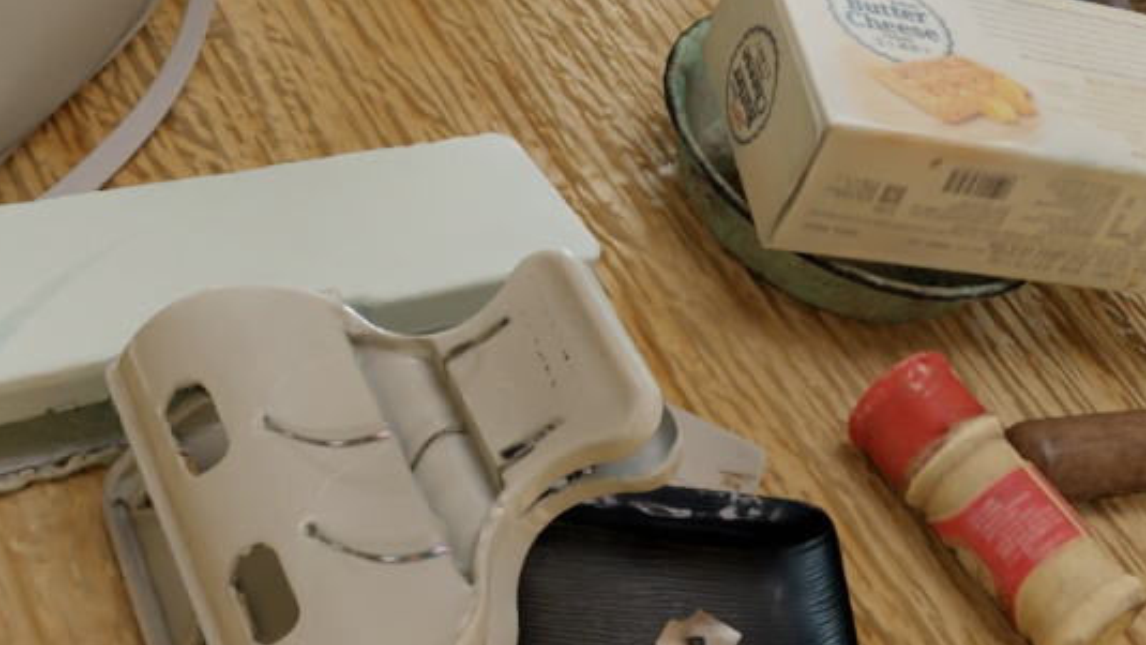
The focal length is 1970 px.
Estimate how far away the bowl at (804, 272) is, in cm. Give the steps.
Opposite edges: (680, 33), (995, 298)
Actual size ~ 15.3 cm
Apparent size = sqrt((995 - 680)**2 + (298 - 33)**2) = 412 px
Depth = focal length * actual size / apparent size = 1970 * 15.3 / 412 = 73.2 cm
